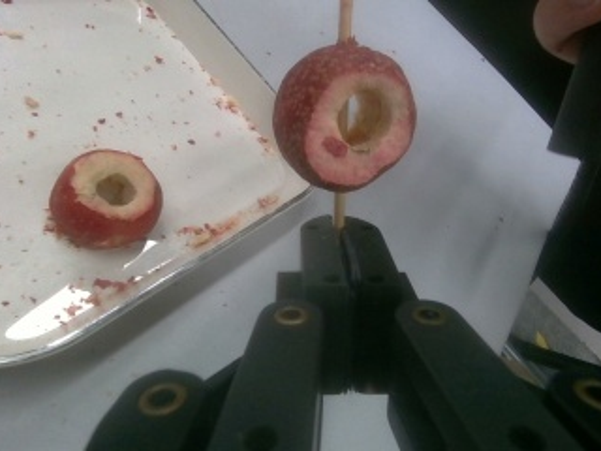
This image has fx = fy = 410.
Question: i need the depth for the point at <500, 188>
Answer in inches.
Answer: 11.4 inches.

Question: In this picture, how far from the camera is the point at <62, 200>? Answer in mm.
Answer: 113 millimeters.

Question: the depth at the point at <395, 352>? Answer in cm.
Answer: 7.1 centimeters.

